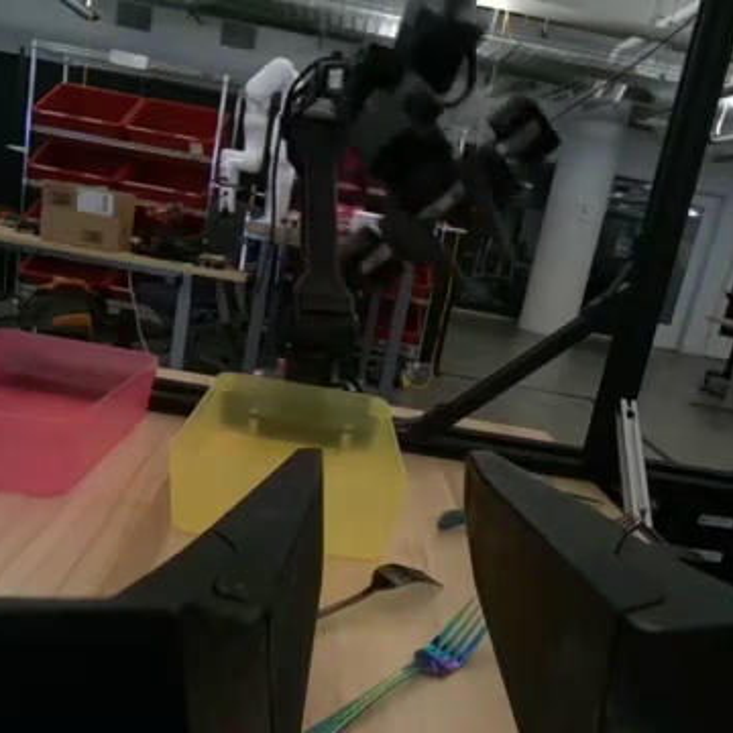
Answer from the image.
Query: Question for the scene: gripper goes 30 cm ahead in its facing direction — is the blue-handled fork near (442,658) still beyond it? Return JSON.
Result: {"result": false}
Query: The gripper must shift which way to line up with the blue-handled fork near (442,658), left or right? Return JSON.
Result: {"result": "right"}
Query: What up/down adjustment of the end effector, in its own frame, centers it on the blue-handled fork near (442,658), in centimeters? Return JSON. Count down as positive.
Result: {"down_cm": 25.1}
